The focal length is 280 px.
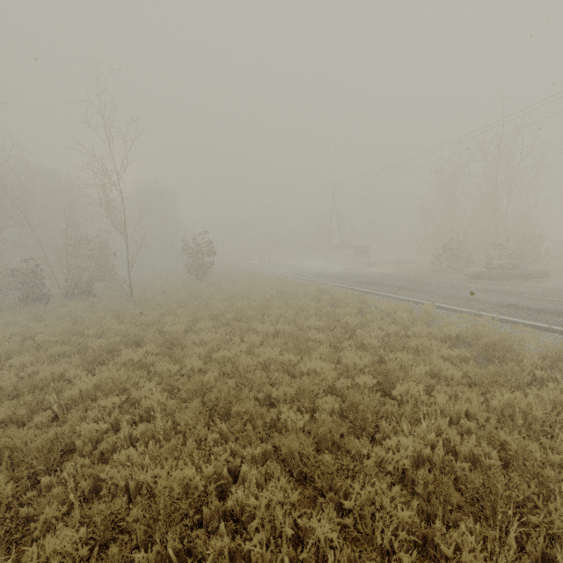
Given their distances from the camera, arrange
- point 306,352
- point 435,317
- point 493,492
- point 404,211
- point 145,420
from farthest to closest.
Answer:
point 404,211, point 435,317, point 306,352, point 145,420, point 493,492

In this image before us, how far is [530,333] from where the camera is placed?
842 cm

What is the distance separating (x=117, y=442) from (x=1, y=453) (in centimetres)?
158

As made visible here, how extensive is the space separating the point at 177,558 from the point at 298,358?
458 centimetres

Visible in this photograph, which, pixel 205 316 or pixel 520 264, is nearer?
pixel 205 316

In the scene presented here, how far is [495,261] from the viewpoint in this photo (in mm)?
18578

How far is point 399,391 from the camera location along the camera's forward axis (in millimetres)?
5207

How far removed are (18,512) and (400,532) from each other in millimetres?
4635

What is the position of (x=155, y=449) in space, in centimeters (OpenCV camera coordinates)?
(-194, 259, 433)

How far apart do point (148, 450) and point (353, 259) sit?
31.5 m

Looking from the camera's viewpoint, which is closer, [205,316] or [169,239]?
[205,316]

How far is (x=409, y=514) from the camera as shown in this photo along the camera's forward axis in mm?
2852

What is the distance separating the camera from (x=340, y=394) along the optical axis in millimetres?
5930

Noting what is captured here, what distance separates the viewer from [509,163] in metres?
21.5

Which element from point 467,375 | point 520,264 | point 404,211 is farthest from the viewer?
point 404,211

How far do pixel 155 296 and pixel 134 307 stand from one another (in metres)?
2.36

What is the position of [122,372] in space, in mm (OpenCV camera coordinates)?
(-3770, 2162, 6684)

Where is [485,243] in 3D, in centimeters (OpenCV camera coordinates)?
(1827, -343, 2525)

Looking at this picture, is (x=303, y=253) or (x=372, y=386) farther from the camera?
(x=303, y=253)

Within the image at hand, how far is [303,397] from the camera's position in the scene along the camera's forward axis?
5.67 metres

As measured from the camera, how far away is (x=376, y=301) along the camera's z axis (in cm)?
1248

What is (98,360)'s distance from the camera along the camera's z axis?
825cm
